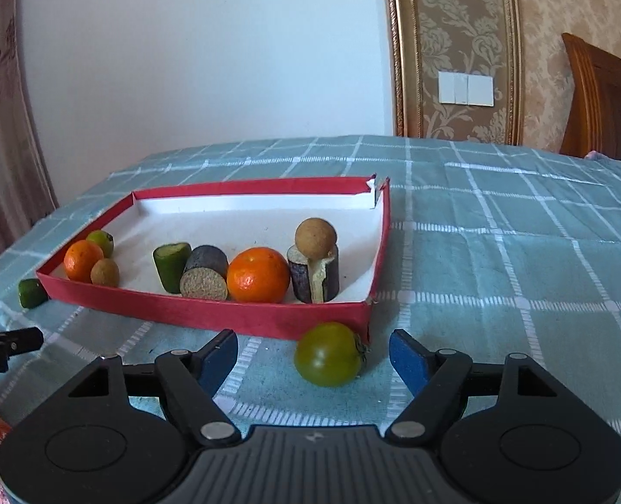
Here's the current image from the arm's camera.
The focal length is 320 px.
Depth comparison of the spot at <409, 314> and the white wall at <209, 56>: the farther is the white wall at <209, 56>.
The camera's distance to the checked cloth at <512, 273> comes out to two hundred twenty-five millimetres.
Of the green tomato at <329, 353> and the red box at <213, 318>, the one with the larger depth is the red box.
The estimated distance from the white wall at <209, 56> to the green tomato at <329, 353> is nine hundred twelve millimetres.
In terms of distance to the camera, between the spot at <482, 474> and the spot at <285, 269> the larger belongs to the spot at <285, 269>.
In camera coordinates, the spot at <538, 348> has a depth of one hundred sixty millimetres.
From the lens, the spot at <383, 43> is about seven hundred fifty-three millimetres away.
